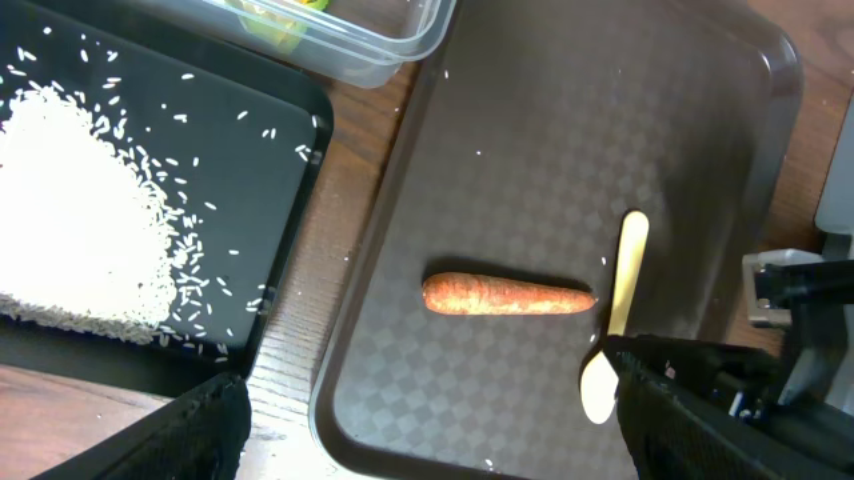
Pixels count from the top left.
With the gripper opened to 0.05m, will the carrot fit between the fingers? Yes
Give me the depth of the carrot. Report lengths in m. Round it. 0.28m from the camera.
